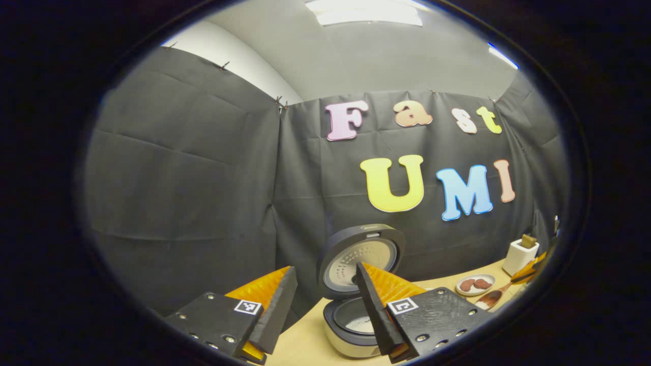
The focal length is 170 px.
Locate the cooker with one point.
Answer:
[356,310]

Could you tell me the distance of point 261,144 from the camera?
0.967 metres

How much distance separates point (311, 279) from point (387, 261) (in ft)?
2.004

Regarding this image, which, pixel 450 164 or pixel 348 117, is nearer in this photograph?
pixel 450 164

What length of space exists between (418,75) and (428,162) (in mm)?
2235

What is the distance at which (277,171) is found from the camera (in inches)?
39.61

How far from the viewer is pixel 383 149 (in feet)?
2.852

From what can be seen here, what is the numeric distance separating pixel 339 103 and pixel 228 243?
3.938 ft

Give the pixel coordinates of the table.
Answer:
[305, 340]

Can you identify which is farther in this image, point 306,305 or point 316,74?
point 316,74

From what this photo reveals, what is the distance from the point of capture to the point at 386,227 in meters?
0.346

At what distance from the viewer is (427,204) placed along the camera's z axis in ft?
2.367

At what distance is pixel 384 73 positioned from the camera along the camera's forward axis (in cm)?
186.3

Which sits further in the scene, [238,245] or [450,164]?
[450,164]

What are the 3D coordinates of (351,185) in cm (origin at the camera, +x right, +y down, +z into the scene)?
(13.5, 0.7, 86.6)

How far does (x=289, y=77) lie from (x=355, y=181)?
8.169ft

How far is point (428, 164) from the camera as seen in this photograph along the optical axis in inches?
30.03

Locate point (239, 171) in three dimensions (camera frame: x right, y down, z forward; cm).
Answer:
(-45.9, -7.6, 77.5)

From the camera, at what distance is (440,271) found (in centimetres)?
59.5
